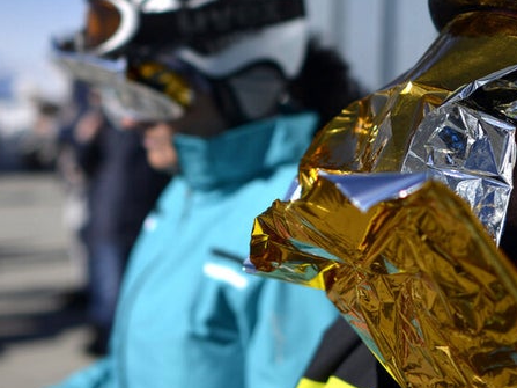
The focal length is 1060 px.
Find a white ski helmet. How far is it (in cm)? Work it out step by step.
Location: (205, 13)
Edges: (87, 15), (304, 11)
Apparent size = √((304 - 87)² + (15 - 11)²) = 217 px
Real size ≈ 24.0 cm
Distance = focal length · real size / apparent size = 1060 · 24.0 / 217 = 117.2 cm
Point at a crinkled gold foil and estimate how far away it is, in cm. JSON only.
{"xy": [449, 305], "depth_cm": 65.4}
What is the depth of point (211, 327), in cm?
103.0
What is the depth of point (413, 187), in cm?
61.1
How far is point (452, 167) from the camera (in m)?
0.742
